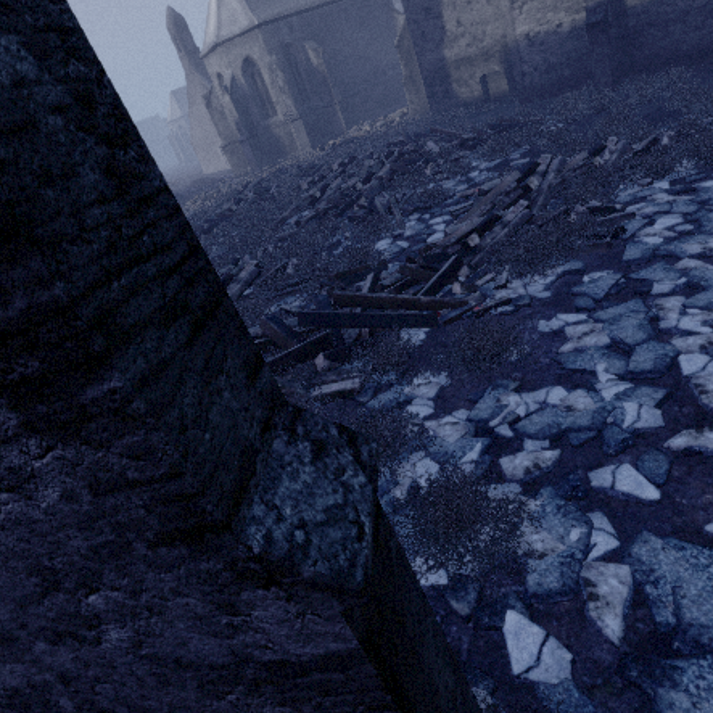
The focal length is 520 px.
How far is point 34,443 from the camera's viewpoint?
49.0 inches

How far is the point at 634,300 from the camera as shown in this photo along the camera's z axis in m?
5.97

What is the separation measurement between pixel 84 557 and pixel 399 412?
4.38 metres

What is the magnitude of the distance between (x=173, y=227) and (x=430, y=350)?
16.7ft

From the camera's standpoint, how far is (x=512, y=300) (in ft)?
22.8

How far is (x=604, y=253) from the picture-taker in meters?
7.32

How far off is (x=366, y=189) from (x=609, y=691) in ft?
44.5

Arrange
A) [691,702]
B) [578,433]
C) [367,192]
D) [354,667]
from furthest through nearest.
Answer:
[367,192], [578,433], [691,702], [354,667]

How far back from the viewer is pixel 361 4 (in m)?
31.3

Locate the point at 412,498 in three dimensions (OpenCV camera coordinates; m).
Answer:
(0.47, 1.17, 4.42)

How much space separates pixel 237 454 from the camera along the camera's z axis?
1.47m

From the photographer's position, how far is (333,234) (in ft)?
41.5

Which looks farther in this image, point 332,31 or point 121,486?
point 332,31

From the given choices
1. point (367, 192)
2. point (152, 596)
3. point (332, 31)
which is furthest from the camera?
point (332, 31)

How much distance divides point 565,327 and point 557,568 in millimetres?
3122

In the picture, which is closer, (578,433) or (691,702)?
(691,702)

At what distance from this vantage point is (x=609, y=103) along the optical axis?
48.2 ft

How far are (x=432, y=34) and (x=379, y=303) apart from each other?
69.9 feet

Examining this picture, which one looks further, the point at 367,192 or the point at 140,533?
the point at 367,192

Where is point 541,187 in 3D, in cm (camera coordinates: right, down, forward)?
(351, -324, 967)

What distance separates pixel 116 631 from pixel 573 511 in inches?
129

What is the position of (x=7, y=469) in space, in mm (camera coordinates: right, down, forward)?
(-873, 276, 1287)

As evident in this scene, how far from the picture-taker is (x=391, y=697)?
1667mm
